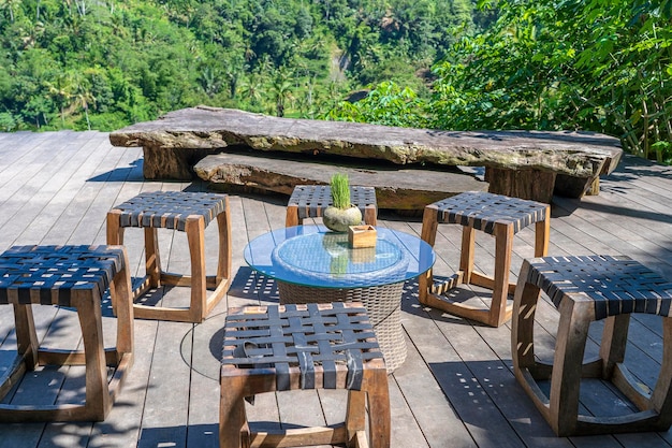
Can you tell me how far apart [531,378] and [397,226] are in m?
2.02

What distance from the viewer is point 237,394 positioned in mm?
1435

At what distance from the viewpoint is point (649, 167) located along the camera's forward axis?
5.84 m

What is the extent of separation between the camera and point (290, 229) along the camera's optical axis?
2.74 metres

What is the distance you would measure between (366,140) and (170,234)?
1559mm

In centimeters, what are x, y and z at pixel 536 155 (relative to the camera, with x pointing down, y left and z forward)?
(-46, -135, 413)

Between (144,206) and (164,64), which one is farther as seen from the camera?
(164,64)

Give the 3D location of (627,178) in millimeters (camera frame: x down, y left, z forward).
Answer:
(-395, -2553, 5375)

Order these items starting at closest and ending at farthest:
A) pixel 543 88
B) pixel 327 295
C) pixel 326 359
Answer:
pixel 326 359 < pixel 327 295 < pixel 543 88

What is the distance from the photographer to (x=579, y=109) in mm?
6004

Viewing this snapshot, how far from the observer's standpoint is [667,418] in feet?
6.28

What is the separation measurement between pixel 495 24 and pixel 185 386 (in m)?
5.55

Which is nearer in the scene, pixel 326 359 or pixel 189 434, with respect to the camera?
pixel 326 359

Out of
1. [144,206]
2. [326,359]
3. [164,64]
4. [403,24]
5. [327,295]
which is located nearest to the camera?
[326,359]

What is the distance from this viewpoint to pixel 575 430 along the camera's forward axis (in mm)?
1876

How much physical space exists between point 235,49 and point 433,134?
190 feet

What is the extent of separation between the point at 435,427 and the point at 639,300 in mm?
718

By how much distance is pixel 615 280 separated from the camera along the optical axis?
6.28 ft

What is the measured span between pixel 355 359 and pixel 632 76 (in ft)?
17.1

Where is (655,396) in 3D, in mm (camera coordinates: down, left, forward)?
(548, -1013, 1946)

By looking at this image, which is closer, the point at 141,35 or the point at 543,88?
the point at 543,88

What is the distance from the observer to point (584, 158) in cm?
401

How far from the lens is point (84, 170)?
5.51 metres
